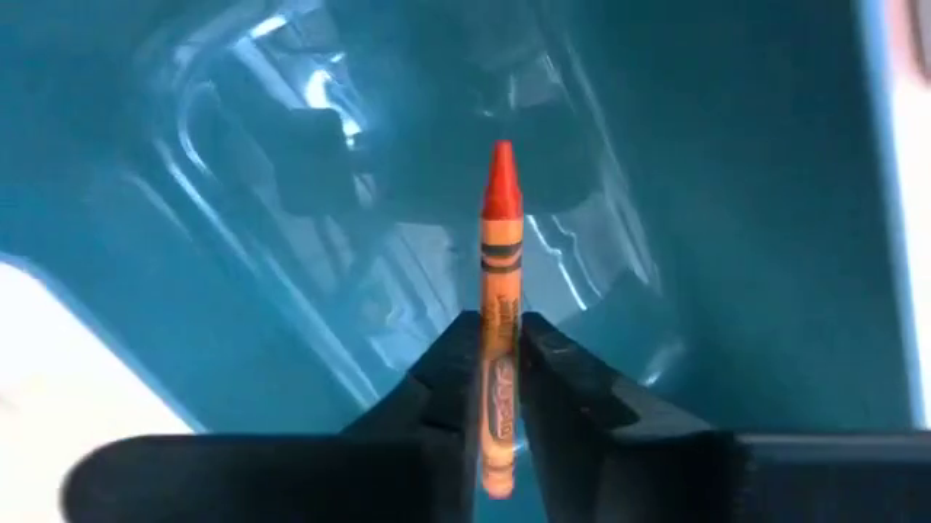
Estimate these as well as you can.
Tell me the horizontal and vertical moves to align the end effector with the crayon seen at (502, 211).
left: 0.3 cm; up: 3.3 cm
